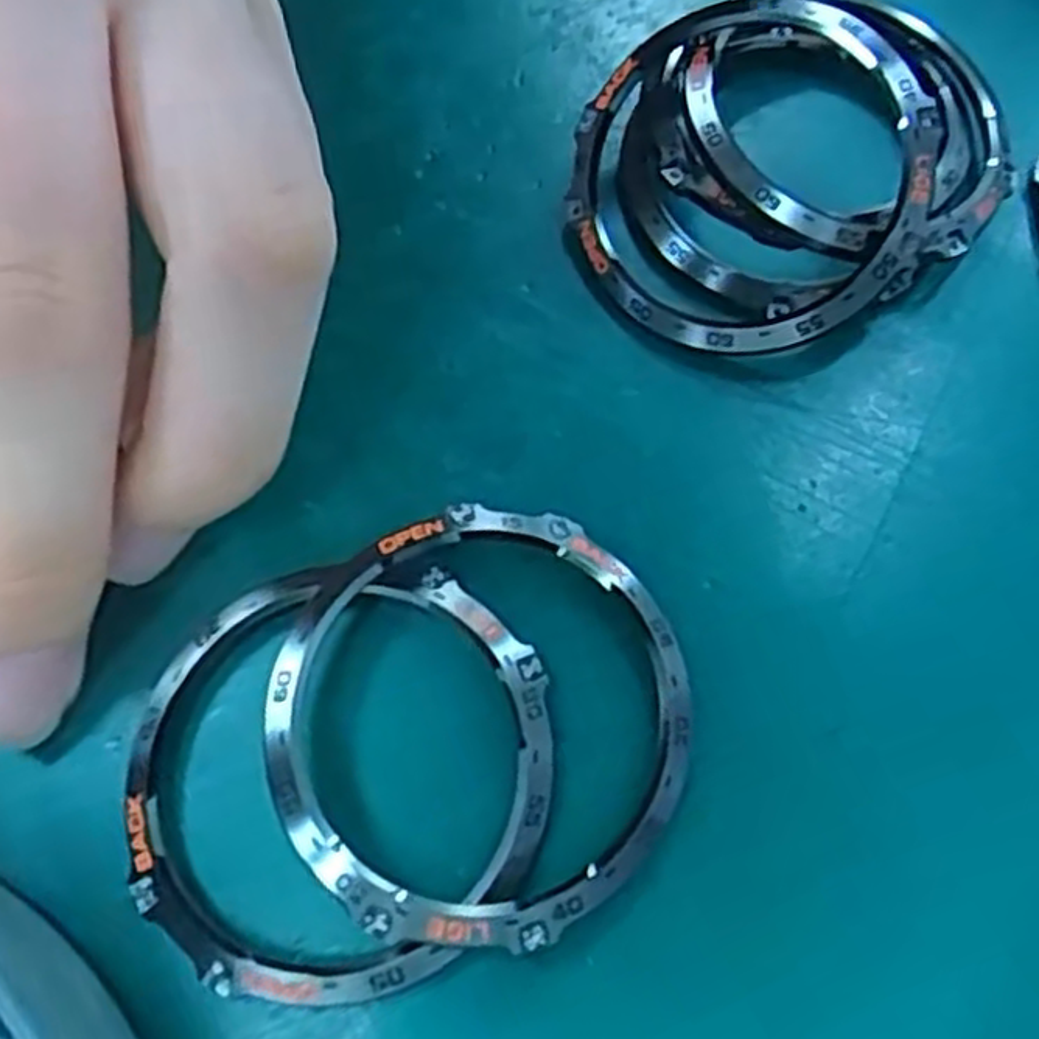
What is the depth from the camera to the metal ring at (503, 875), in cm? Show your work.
Edge pixels: (326, 566), (326, 1007)
Real span across the view ~ 4.9 cm
Span in the image = 1007 - 566 = 441 px
Focal length ~ 1020 px
Depth = focal length * real span / span in the image = 1020 * 4.9 / 441 = 11.3 cm
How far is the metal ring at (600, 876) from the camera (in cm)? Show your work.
Edge pixels: (477, 505), (477, 949)
Real span across the view ~ 5.0 cm
Span in the image = 949 - 505 = 444 px
Depth = focal length * real span / span in the image = 1020 * 5.0 / 444 = 11.5 cm
